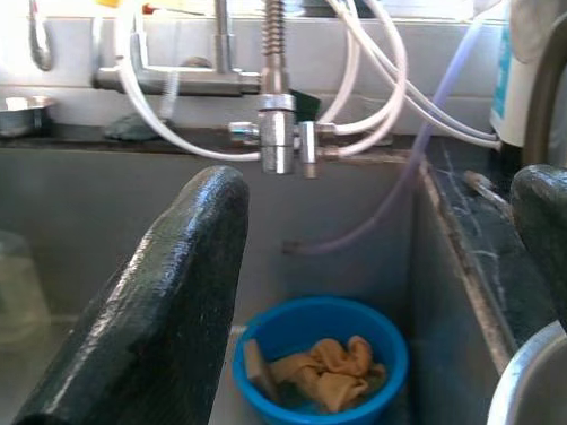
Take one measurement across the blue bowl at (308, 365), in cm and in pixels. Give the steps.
Real size ≈ 16.2 cm
Endpoints: (233, 365), (408, 365)
Size in pixels = 408 − 233 = 175 px
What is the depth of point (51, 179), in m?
0.483
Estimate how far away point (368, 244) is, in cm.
47.4
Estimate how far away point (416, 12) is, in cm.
47.2
